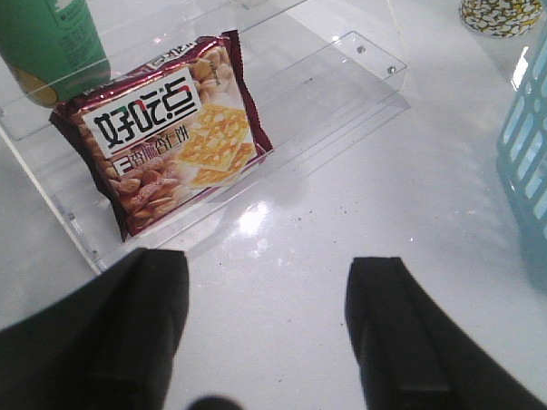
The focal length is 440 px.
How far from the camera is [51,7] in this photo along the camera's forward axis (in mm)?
264

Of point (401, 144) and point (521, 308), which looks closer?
point (521, 308)

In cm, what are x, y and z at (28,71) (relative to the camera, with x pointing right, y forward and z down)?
(-16.2, 29.2, -8.8)

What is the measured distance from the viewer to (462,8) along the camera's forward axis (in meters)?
0.53

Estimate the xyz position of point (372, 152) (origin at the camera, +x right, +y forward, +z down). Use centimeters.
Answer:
(9.5, 42.5, -5.0)

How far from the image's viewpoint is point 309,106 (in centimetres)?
46.0

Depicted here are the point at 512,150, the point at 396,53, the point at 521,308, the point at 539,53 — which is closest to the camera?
the point at 539,53

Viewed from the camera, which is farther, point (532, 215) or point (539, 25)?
point (539, 25)

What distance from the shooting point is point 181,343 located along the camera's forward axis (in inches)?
12.97

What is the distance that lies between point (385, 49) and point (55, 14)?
363 mm

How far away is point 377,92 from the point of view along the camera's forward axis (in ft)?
1.54

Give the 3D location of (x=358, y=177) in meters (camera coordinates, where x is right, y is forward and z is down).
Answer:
(0.079, 0.409, -0.026)

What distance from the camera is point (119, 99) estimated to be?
11.55 inches

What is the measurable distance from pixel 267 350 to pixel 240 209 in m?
0.12

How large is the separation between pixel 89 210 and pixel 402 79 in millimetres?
345

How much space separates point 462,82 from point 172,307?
46.7 cm

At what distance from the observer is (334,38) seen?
0.53 meters

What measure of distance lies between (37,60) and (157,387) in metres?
0.27

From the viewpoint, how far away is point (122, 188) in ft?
1.06

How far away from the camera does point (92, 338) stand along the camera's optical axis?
7.9cm

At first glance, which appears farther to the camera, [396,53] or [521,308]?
[396,53]

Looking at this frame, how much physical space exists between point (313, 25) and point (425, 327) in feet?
1.69

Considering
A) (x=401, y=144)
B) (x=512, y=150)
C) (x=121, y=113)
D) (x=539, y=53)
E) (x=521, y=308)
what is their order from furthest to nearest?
(x=401, y=144) → (x=512, y=150) → (x=521, y=308) → (x=539, y=53) → (x=121, y=113)
